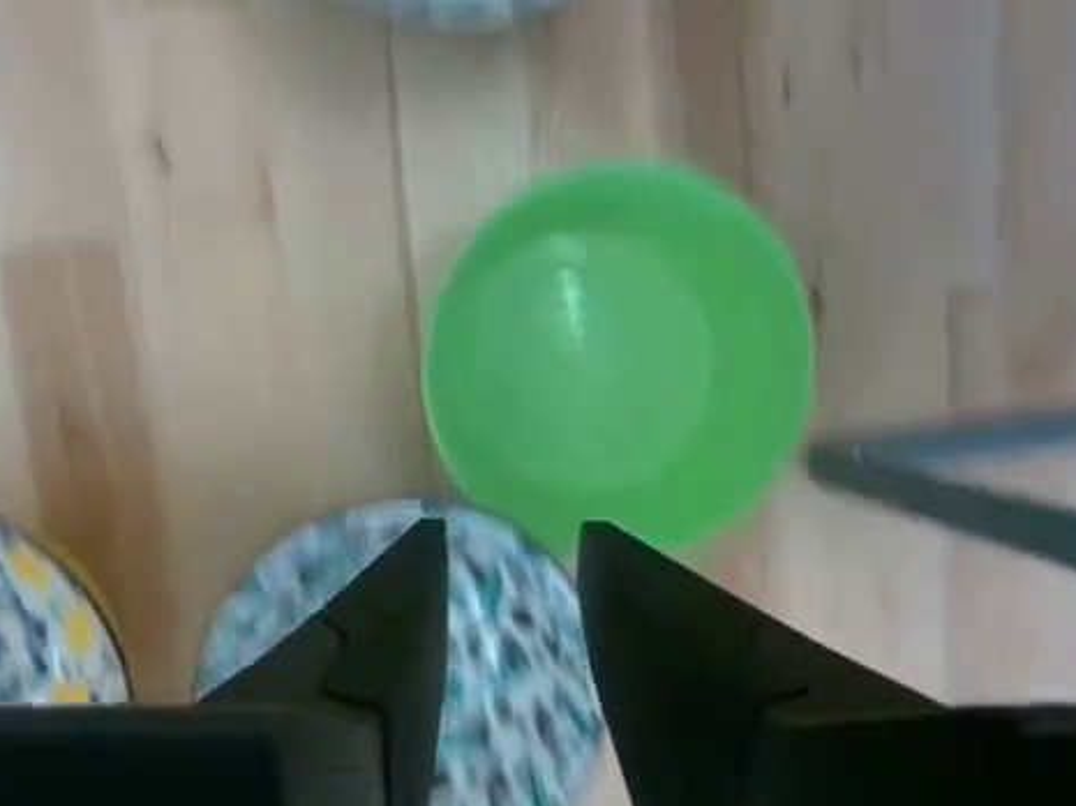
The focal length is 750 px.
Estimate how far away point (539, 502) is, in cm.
24.6
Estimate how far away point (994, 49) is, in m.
0.271
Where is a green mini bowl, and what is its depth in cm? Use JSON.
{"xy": [619, 349], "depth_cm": 26.3}
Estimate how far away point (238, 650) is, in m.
0.213
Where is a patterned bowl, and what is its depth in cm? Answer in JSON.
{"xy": [522, 719], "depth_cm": 24.8}
